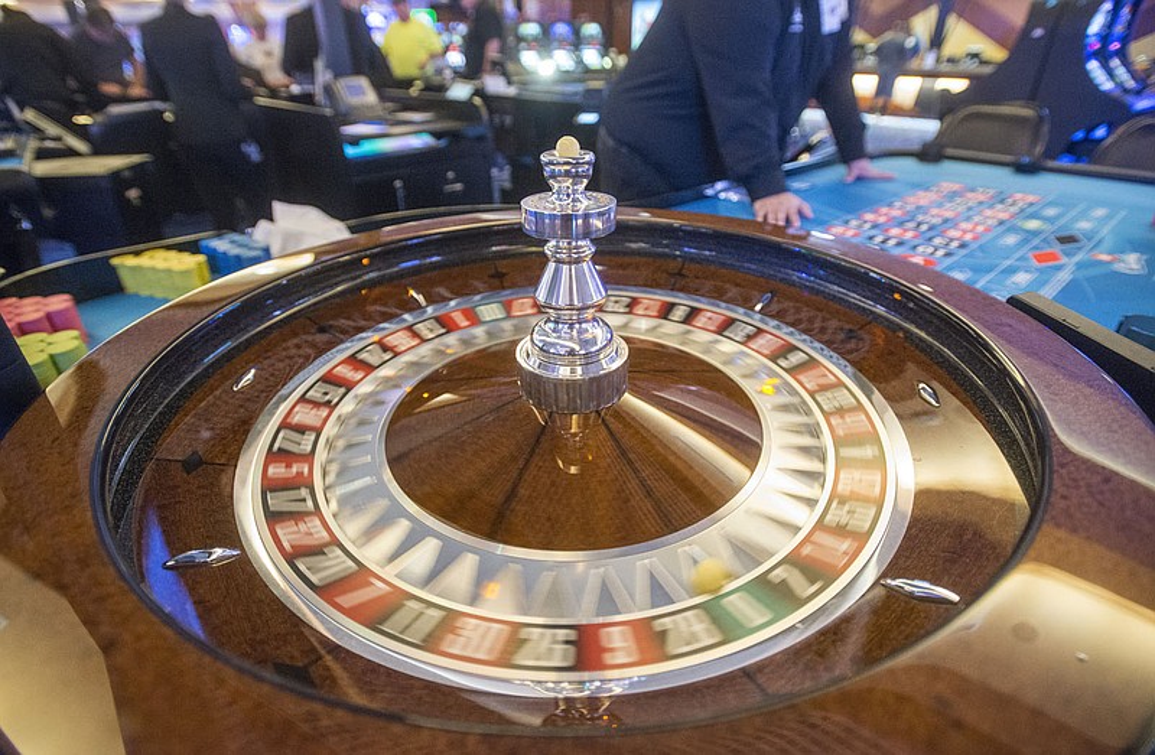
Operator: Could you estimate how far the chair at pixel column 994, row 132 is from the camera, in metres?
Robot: 3.06
